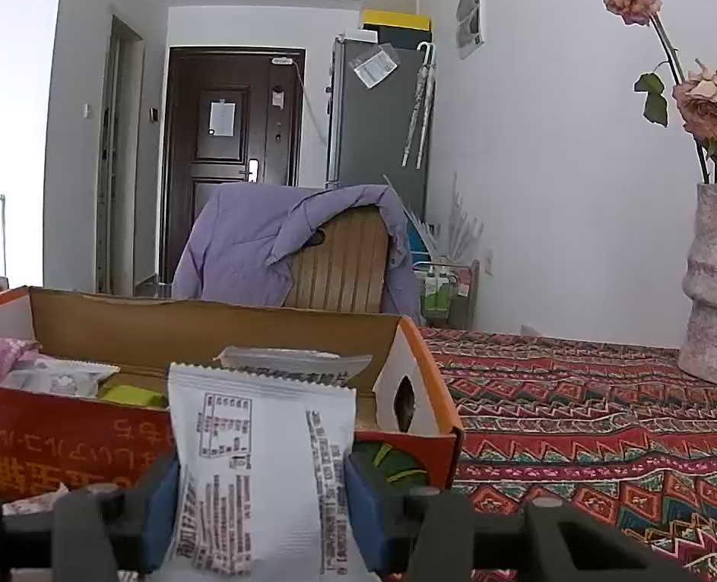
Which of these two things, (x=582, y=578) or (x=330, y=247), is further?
(x=330, y=247)

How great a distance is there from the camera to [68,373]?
30.9 cm

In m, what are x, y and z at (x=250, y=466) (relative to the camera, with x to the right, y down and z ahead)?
(-0.026, 0.044, 0.135)

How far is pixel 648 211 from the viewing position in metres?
1.00

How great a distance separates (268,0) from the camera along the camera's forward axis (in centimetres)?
426.2

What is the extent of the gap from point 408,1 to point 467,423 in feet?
12.22

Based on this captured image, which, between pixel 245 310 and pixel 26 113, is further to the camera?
pixel 26 113

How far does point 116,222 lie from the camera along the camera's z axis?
12.330 ft

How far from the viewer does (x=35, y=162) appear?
2439mm

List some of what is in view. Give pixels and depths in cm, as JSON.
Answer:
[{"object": "upright white packet", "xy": [262, 467], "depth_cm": 13.6}, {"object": "box", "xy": [19, 436], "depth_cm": 21.8}]

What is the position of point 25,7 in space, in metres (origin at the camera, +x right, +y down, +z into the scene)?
(-1.631, -1.518, 2.281)

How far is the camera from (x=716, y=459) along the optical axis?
0.37m

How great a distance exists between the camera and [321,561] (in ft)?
0.39

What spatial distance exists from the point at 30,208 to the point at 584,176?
2.48 m

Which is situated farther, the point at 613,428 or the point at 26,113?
the point at 26,113

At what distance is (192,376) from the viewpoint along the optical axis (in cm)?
15.9

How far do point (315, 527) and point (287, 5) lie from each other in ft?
16.27

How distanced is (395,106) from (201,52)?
2.31m
